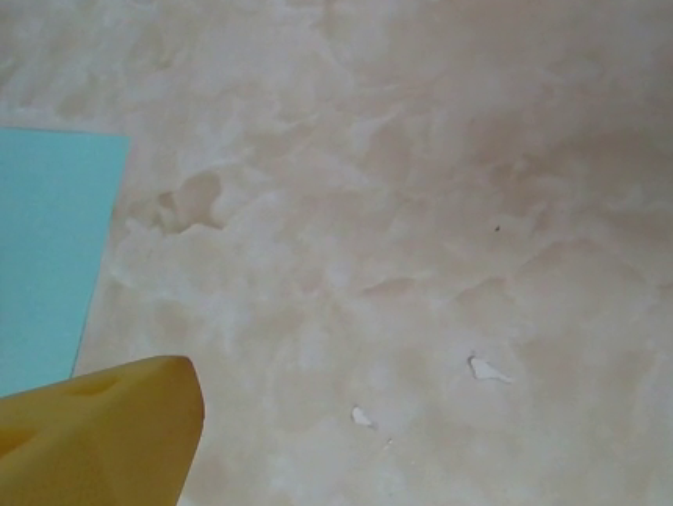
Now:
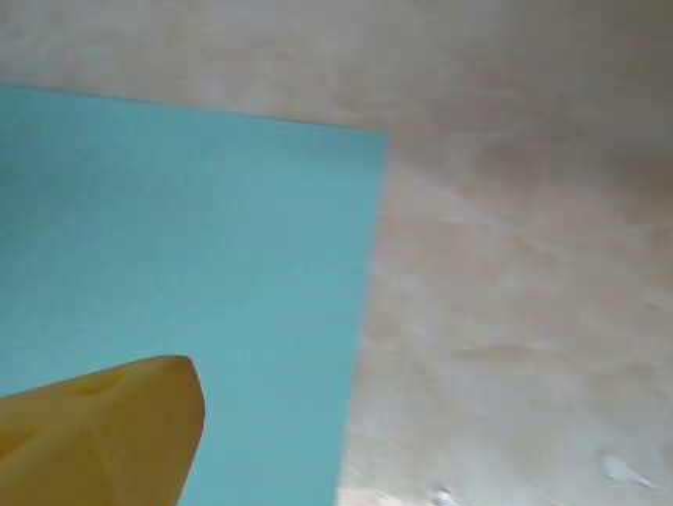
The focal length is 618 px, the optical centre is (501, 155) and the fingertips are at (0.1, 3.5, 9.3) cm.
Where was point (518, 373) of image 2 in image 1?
[402, 300]
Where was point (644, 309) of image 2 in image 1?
[492, 231]
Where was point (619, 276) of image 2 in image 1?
[473, 208]
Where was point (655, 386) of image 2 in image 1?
[505, 294]
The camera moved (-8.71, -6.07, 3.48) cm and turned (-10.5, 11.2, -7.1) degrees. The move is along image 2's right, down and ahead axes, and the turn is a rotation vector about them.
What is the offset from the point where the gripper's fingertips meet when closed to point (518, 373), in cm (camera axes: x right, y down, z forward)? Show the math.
Match in image 1: (402, 300)
Lens distortion: small
Without the rotation = (402, 300) rotated by (10.5, -11.2, 7.1) degrees = (265, 167)
Disparity in x = 265 - 518 = -253 px
Pixels from centre = 265 - 501 = -236 px
Depth = (focal length * move right - pixels from centre * move ahead) / disparity = (618 * (-8.71) - (-236) * 3.48) / (-253) = (-5382.78 - (-821.28)) / (-253) = -4561.5 / (-253) = 18.0 cm
Right of the camera = (x - centre x) * depth / focal length = (518 - 501) * 18.0 / 618 = 0.5 cm
Down from the camera = (y - centre y) * depth / focal length = (373 - 155) * 18.0 / 618 = 6.3 cm
From the fingertips = (right, down, depth) - fingertips = (0.5, 6.3, 18.0) - (0.1, 3.5, 9.3) = (0.4, 2.8, 8.7) cm
If I closed now, would that point be between the fingertips? no
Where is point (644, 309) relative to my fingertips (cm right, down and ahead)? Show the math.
Match in image 1: (492, 231)
Lens distortion: small
Without the rotation = (492, 231) rotated by (10.5, -11.2, 7.1) degrees = (367, 108)
Disparity in x = 367 - 644 = -277 px
Pixels from centre = 367 - 501 = -134 px
Depth = (focal length * move right - pixels from centre * move ahead) / disparity = (618 * (-8.71) - (-134) * 3.48) / (-277) = (-5382.78 - (-466.32)) / (-277) = -4916.46 / (-277) = 17.7 cm
Right of the camera = (x - centre x) * depth / focal length = (644 - 501) * 17.7 / 618 = 4.1 cm
Down from the camera = (y - centre y) * depth / focal length = (309 - 155) * 17.7 / 618 = 4.4 cm
From the fingertips = (right, down, depth) - fingertips = (4.1, 4.4, 17.7) - (0.1, 3.5, 9.3) = (4.0, 0.9, 8.4) cm
If I closed now, would that point be between the fingertips? no
